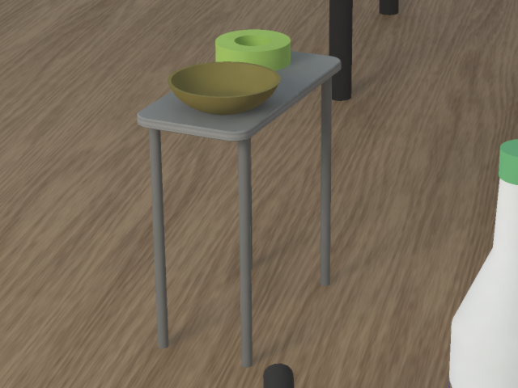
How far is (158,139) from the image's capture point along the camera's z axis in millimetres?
1189

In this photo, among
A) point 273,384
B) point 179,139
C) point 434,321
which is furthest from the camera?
point 179,139

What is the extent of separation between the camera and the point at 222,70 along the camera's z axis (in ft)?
3.995

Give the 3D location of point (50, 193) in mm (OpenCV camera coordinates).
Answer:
(-218, 0, 1572)

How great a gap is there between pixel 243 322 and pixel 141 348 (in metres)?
0.101

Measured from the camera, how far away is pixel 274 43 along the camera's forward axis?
127.8 centimetres

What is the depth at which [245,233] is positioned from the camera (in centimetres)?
118.3

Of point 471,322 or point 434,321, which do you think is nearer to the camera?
point 471,322

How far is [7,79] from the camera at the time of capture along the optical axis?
1919 millimetres

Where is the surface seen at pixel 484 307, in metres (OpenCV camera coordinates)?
(0.131, 0.066, 0.873)

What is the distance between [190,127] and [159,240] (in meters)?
0.119

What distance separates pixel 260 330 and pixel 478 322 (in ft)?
1.432

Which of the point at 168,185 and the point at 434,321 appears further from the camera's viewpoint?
the point at 168,185

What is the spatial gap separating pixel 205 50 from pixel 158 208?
0.838m

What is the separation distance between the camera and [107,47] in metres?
2.042

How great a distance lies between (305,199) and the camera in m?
1.551

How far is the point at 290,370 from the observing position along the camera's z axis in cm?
108.4

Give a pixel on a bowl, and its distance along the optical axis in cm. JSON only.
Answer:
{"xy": [223, 85], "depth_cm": 121.3}
